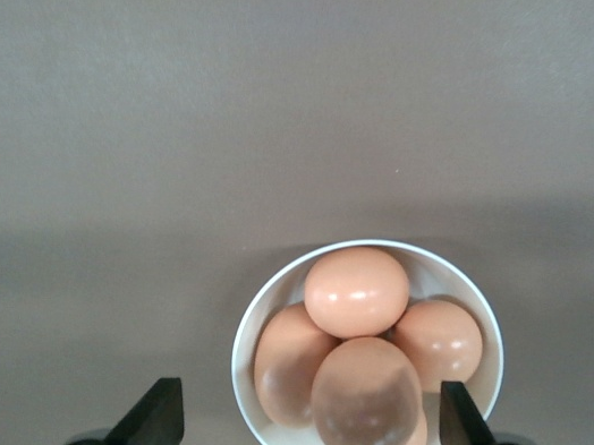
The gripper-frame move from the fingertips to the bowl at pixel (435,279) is 0.053 m to the right, 0.034 m up and 0.037 m forward.
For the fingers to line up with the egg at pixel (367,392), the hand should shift 0.019 m to the right.
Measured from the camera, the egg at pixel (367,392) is 0.157 m away.
